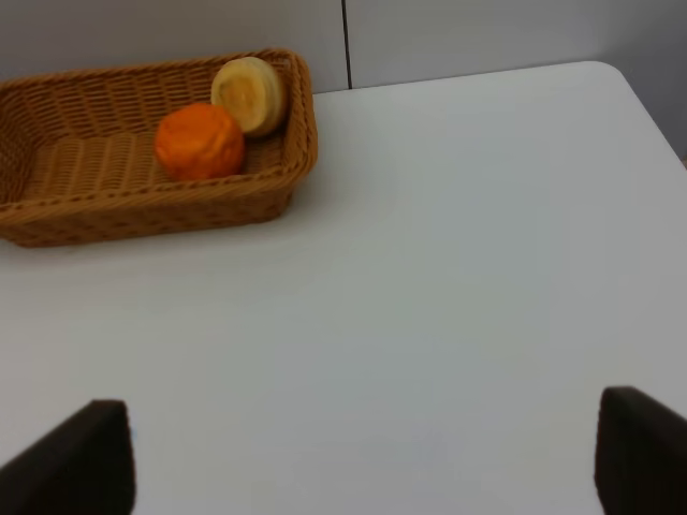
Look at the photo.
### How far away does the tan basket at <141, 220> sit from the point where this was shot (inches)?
About 20.4in.

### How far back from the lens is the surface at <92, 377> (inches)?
17.8in.

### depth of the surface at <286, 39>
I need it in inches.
Roughly 24.8in.

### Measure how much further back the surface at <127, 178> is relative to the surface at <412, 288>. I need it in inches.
About 3.9in further away.

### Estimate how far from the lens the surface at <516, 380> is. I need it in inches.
Looks like 16.6in.

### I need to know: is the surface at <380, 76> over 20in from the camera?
yes

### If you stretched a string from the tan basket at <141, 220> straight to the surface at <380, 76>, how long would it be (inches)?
I get 11.8in.

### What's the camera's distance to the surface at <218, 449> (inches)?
I'd estimate 15.9in.

